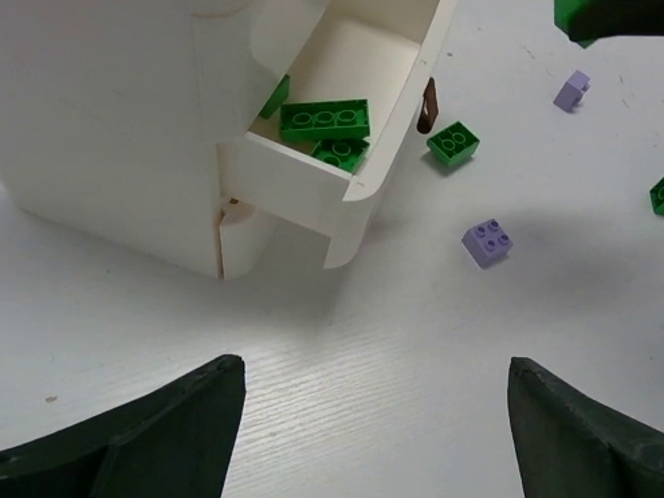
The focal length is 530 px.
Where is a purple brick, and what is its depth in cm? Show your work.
Location: (487, 242)
Edges: (475, 226), (499, 258)
Span in the image = √((499 - 475)² + (258 - 226)²) = 40 px
Actual span ≈ 3.6 cm
Distance = focal length × actual span / span in the image = 530 × 3.6 / 40 = 47.7 cm
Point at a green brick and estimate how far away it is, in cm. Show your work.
Location: (311, 121)
Edges: (280, 123), (368, 118)
Span in the image = √((368 - 280)² + (123 - 118)²) = 88 px
Actual span ≈ 6.4 cm
Distance = focal length × actual span / span in the image = 530 × 6.4 / 88 = 38.5 cm
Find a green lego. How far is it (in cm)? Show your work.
Location: (454, 145)
Edges: (444, 130), (465, 158)
Span in the image = √((465 - 444)² + (158 - 130)²) = 35 px
Actual span ≈ 3.6 cm
Distance = focal length × actual span / span in the image = 530 × 3.6 / 35 = 54.5 cm
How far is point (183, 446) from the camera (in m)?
0.107
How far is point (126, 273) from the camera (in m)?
0.401
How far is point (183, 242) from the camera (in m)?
0.380
